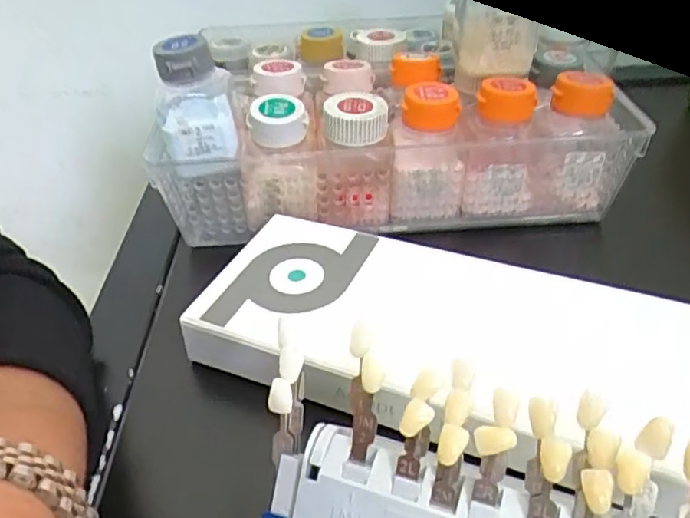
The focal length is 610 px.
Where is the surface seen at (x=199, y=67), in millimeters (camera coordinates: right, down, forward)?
(-76, -100, 318)

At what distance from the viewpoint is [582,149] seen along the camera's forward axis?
324mm

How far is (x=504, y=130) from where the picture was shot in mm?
325

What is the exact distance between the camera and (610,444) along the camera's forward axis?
0.161 metres

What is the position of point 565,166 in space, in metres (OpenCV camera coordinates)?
(0.118, -0.049, 0.326)

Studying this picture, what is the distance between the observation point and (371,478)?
0.598 ft

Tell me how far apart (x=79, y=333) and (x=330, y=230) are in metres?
0.126

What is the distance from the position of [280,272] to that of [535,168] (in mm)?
150

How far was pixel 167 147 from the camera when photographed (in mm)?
333

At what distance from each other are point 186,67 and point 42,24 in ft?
0.854

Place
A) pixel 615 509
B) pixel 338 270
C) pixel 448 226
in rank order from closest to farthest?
1. pixel 615 509
2. pixel 338 270
3. pixel 448 226

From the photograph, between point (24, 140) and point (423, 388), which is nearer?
point (423, 388)

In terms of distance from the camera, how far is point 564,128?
0.327 meters

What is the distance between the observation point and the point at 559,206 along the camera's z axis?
0.337 metres

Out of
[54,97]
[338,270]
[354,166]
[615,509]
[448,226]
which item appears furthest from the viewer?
[54,97]

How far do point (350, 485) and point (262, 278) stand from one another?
12.2 cm

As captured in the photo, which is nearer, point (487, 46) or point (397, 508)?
point (397, 508)

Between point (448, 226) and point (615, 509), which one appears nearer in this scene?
point (615, 509)

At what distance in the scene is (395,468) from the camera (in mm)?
182

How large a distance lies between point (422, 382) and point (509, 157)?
18.8cm

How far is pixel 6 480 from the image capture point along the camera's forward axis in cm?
13.0

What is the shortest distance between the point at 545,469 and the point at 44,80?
0.549 metres

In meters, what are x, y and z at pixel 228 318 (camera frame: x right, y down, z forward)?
(-0.051, 0.026, 0.263)
